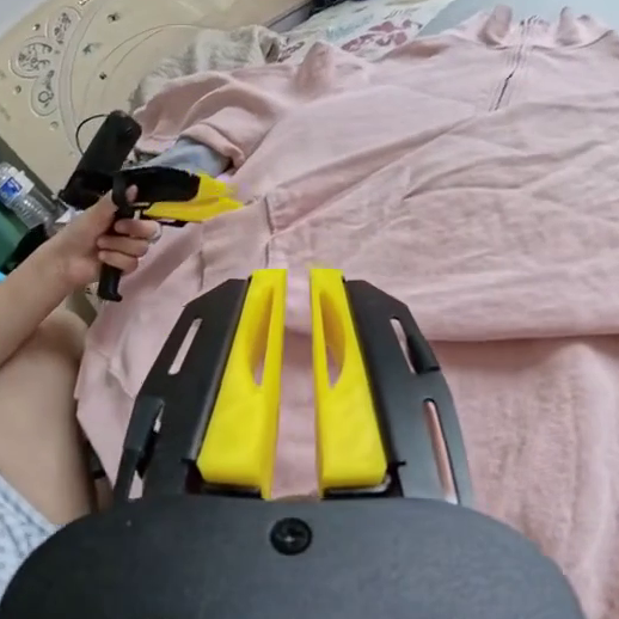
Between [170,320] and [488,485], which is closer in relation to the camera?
[488,485]

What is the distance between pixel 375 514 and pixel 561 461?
22.8 centimetres

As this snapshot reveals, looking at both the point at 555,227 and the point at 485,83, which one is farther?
the point at 485,83

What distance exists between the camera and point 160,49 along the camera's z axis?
137.9 centimetres

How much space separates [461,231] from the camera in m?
0.328

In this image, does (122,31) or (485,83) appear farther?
(122,31)

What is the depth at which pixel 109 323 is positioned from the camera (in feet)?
1.744

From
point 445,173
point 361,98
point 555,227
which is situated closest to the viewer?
point 555,227

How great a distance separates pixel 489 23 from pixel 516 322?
719 mm

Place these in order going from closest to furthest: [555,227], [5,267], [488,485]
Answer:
[488,485] < [555,227] < [5,267]

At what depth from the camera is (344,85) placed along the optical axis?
2.063ft

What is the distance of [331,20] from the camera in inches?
48.11

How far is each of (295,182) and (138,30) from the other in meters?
1.751

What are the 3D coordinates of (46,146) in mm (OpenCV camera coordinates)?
(-1345, -805, 1270)

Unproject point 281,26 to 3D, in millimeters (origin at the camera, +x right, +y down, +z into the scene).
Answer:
(-161, -1766, 1661)

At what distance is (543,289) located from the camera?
255mm

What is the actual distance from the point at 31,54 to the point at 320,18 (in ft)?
5.078

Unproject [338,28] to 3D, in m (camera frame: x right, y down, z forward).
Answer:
(0.136, -1.161, 1.103)

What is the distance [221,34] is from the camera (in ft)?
4.111

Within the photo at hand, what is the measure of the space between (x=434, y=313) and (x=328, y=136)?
0.391 metres

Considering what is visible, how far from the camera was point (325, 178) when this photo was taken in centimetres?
46.4

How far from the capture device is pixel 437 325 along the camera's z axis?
0.289 metres

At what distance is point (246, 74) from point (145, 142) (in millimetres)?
413
